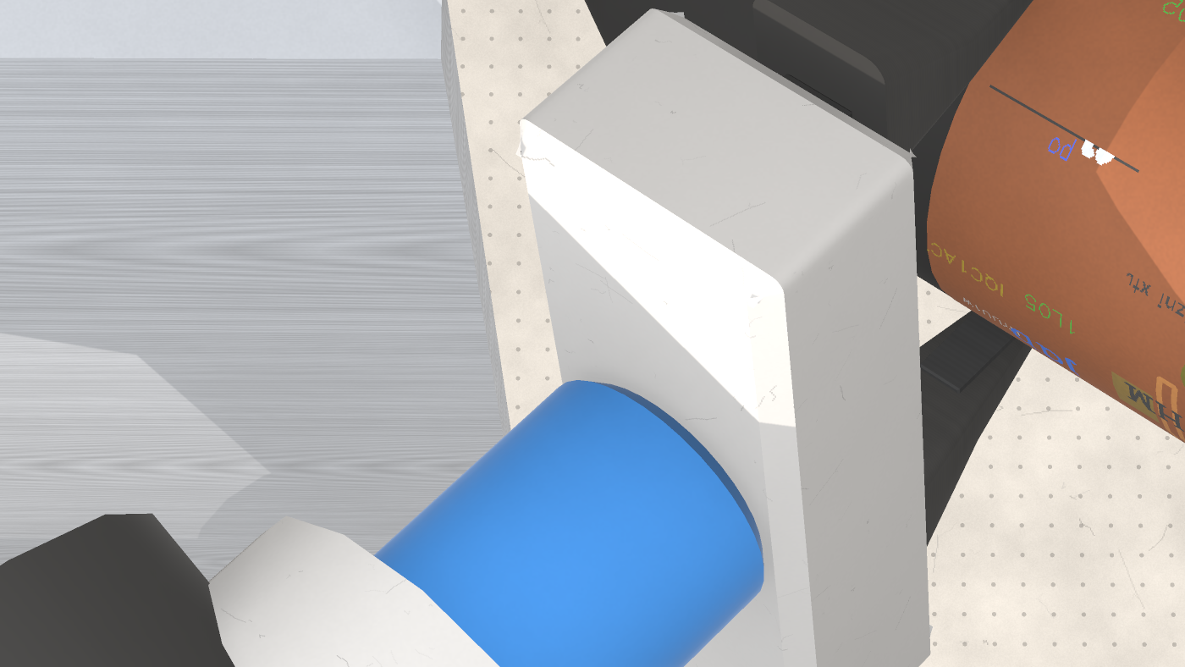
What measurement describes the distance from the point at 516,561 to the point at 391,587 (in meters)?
0.03

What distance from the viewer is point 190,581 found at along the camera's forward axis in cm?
50.0

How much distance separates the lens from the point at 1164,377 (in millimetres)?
548

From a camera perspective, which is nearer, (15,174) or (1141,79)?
(1141,79)

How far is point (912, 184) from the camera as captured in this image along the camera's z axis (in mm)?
496

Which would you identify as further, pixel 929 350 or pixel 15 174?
pixel 15 174

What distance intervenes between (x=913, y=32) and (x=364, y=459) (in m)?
0.65

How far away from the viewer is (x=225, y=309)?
2.944 feet

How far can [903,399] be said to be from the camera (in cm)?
53.4

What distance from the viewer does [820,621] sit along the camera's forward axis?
555 mm

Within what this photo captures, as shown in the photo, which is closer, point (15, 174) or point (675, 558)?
point (675, 558)

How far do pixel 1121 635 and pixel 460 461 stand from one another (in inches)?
27.85

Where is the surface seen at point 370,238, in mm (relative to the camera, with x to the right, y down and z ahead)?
(-56, -24, 812)

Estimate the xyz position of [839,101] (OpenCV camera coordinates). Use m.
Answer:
(0.040, -0.037, 0.516)

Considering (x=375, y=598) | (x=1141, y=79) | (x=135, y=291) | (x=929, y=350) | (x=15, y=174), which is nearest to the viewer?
(x=375, y=598)

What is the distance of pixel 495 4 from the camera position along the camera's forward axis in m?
1.84

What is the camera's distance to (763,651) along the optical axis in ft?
1.86

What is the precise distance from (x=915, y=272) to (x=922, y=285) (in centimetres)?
129.8

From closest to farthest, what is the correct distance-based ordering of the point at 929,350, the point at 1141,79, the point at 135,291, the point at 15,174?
1. the point at 1141,79
2. the point at 929,350
3. the point at 15,174
4. the point at 135,291

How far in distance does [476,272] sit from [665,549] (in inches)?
13.36

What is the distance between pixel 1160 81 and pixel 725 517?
0.343 feet

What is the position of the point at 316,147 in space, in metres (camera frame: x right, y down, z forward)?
(-0.063, -0.042, 0.725)

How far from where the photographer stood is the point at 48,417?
1068 millimetres
